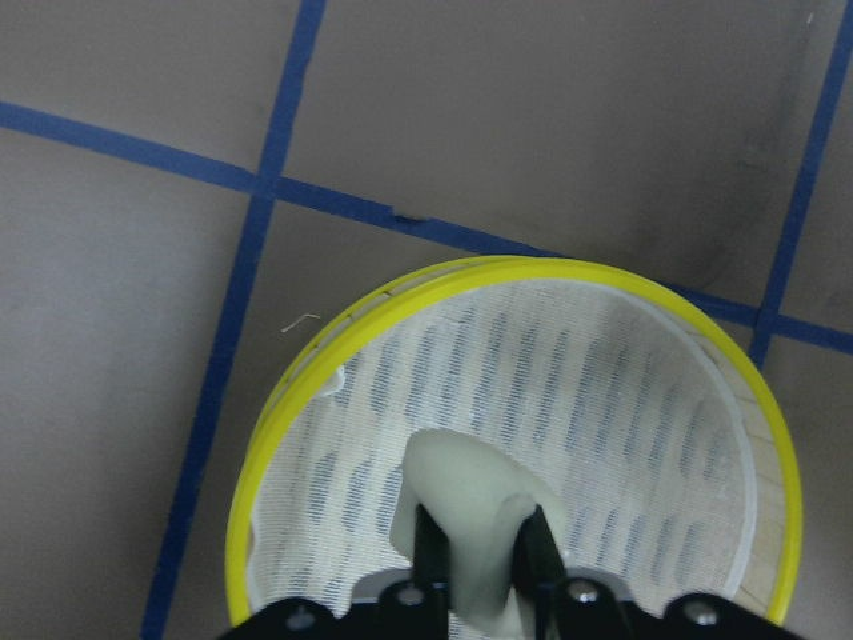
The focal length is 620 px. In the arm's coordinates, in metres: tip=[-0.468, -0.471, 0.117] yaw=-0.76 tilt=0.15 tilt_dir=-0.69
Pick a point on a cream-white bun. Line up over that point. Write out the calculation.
Cream-white bun: pixel (468, 514)
Spot straight below the gripper: (477, 543)
Offset right in the image ≈ -0.006 m
Offset up in the image ≈ 0.015 m
Image right, in the arm's axes = (cos(yaw), sin(yaw)) = (cos(-0.76), sin(-0.76)) = (0.725, -0.689)
Image up, in the arm's axes = (-sin(yaw), cos(yaw)) = (0.689, 0.725)
Move = offset right × image right + offset up × image up = -0.006 × (0.725, -0.689) + 0.015 × (0.689, 0.725) = (0.006, 0.015) m
New position = tip + move = (-0.468, -0.471) + (0.006, 0.015) = (-0.462, -0.456) m
Length of the move = √(0.006² + 0.015²) = 0.016 m
Already lined up (within 0.02 m)? 0.016 < 0.02, so yes
